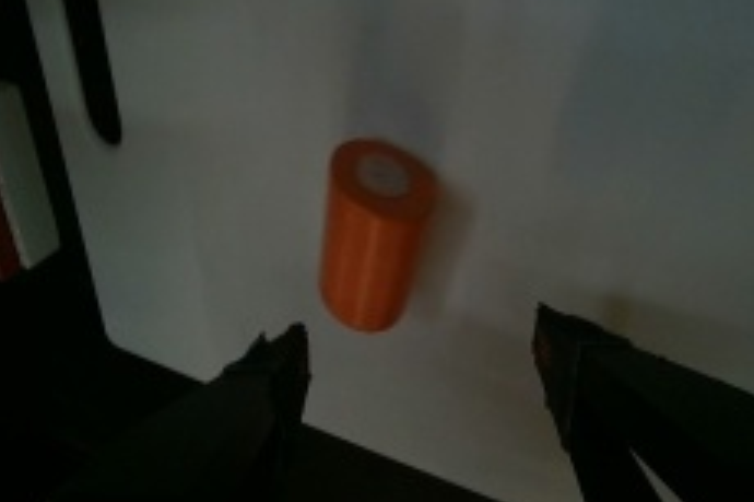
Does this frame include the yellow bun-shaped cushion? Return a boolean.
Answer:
False
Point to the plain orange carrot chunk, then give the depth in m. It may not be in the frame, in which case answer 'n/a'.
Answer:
(372, 231), 0.169 metres
